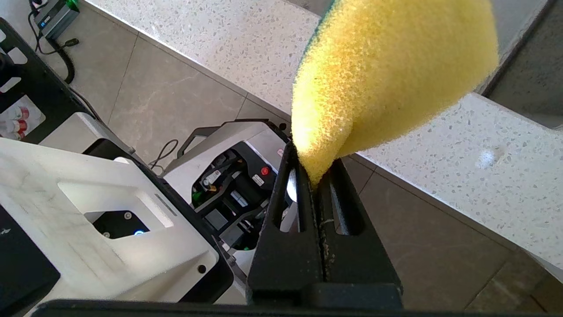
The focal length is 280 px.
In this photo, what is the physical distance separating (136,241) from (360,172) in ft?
3.489

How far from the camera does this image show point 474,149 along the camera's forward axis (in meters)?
0.268

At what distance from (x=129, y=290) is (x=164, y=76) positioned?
1439mm

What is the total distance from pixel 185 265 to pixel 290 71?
0.245m

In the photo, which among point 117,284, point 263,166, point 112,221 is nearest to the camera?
point 117,284

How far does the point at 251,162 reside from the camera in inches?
44.07

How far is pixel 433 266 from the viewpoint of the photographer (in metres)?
1.153

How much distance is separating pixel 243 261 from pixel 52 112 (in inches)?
34.54

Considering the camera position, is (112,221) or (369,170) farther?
(369,170)

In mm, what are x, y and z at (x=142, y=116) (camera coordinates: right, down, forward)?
(-743, -221, 1519)

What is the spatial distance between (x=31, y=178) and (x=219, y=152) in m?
0.938

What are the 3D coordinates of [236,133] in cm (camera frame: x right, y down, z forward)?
(-16.8, -9.4, 108.1)

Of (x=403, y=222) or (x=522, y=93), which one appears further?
(x=403, y=222)

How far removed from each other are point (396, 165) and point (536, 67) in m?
0.248

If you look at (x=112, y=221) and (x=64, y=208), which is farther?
(x=112, y=221)

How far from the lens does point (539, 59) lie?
1.166 feet

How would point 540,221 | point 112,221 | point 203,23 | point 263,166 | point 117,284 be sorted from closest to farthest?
point 117,284
point 540,221
point 203,23
point 112,221
point 263,166

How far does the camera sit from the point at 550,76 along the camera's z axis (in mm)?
319

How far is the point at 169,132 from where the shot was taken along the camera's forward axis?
58.00 inches

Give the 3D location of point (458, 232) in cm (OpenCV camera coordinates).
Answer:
(71.3, 29.9, 111.6)

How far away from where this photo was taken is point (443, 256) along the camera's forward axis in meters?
1.140

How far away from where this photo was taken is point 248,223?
1243 millimetres

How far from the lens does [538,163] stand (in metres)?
0.255
